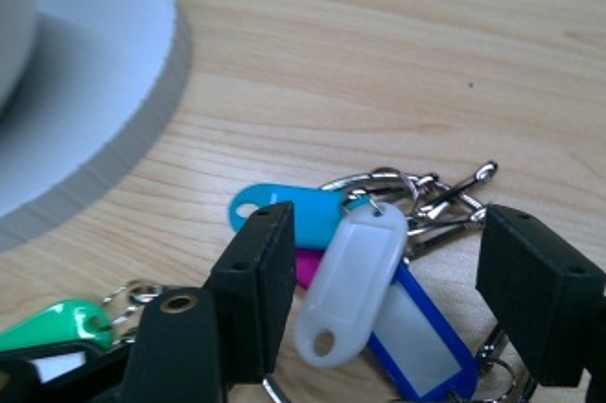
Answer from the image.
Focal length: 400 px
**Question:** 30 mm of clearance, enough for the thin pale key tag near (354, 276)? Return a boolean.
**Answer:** True

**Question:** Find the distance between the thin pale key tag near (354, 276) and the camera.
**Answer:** 10.5 cm or so.

